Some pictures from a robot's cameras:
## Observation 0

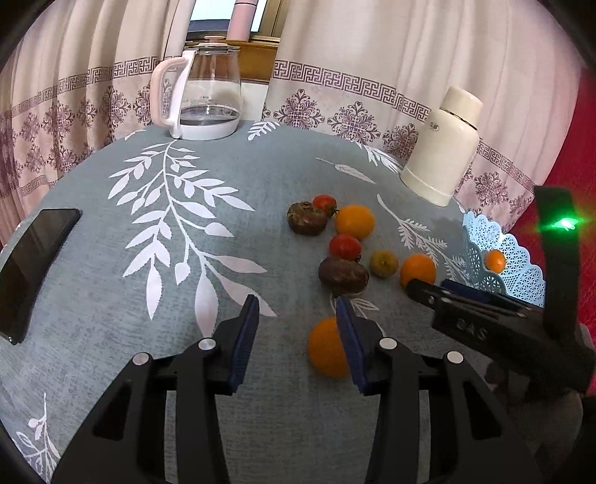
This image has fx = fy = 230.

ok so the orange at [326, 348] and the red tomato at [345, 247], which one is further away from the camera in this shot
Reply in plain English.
The red tomato is further away.
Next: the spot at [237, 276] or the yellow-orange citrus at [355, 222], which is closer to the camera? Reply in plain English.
I'd say the spot at [237, 276].
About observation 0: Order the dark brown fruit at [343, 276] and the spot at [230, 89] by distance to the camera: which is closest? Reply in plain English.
The dark brown fruit at [343, 276] is in front.
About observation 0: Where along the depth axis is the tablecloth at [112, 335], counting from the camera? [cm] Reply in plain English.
Around 10.7 cm.
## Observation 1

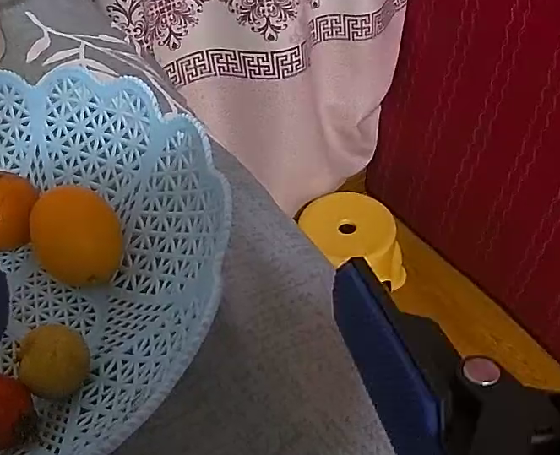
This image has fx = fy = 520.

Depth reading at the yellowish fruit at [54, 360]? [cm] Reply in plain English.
The yellowish fruit at [54, 360] sits about 16.0 cm away.
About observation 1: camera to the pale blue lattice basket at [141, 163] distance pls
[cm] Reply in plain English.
The camera is 21.6 cm from the pale blue lattice basket at [141, 163].
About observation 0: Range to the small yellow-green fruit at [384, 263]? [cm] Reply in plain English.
20.1 cm.
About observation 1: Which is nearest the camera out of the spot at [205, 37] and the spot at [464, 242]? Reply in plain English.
It looks like the spot at [205, 37] is nearer.
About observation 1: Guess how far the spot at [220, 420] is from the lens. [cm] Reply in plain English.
It's about 16.7 cm away.
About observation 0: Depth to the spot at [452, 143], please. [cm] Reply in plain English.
About 32.5 cm from the camera.
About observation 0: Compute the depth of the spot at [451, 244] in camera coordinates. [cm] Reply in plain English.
29.2 cm or so.
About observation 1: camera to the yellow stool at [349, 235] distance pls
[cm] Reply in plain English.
It's 103.3 cm away.
